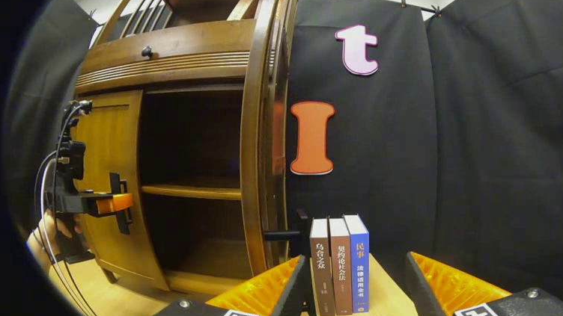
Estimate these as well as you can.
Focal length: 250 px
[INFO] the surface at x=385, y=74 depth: 90 centimetres
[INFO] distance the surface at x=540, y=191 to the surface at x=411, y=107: 65 centimetres
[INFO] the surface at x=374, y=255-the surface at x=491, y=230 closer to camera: The surface at x=491, y=230
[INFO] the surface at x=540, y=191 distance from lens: 38 centimetres
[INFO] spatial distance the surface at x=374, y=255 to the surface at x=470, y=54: 108 centimetres
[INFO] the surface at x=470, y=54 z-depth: 68 centimetres
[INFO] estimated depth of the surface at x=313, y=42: 93 centimetres
